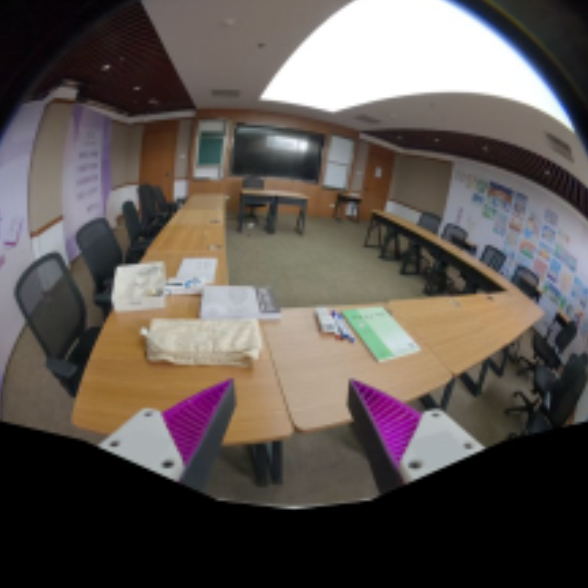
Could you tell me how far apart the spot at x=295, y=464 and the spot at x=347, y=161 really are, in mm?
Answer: Straight line: 6624 mm.
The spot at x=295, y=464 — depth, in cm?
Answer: Depth: 103.0 cm.
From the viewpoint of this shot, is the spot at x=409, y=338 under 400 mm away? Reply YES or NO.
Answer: NO
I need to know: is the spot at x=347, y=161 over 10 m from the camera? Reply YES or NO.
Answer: NO
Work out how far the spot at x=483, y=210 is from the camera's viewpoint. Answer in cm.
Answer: Around 367.2 cm.
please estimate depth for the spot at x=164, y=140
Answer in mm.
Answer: It's 4098 mm away.
